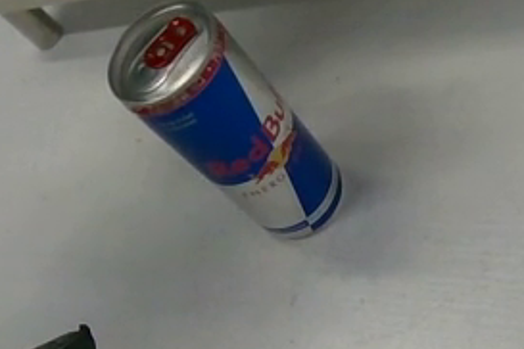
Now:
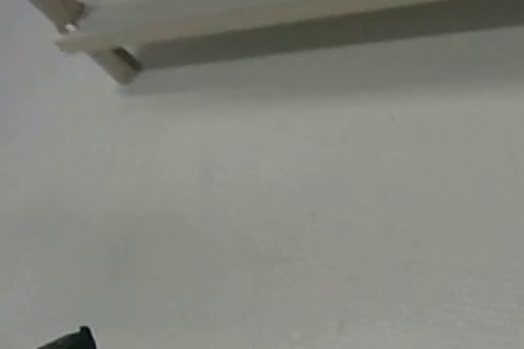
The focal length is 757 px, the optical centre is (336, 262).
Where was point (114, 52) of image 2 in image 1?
[32, 14]
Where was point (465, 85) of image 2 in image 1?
[414, 41]
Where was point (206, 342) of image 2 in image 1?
[147, 323]
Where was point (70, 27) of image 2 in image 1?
out of view
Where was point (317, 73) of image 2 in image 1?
[255, 33]
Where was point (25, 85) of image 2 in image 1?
out of view
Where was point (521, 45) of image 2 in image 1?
out of view
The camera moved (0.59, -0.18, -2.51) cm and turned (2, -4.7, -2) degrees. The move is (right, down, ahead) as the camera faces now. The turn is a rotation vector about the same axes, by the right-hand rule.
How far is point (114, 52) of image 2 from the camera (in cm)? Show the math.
In image 1: (32, 14)
Lens distortion: small
Corrected for the turn = (32, 14) rotated by (-2, 4.7, 2) degrees = (113, 40)
Parallax in y = 40 - 52 = -12 px
Pixels from centre = 40 - 262 = -222 px
Depth = (focal length * move down - pixels from centre * move ahead) / parallax = (757 * (-0.18) - (-222) * (-2.51)) / (-12) = (-136.26 - 557.22) / (-12) = -693.48 / (-12) = 57.8 cm
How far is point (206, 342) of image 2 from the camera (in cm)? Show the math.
In image 1: (147, 323)
Lens distortion: small
Corrected for the turn = (147, 323) rotated by (-2, 4.7, 2) degrees = (209, 343)
Parallax in x = 209 - 206 = 3 px, too small to triangulate
Depth by eye: about 45.6 cm
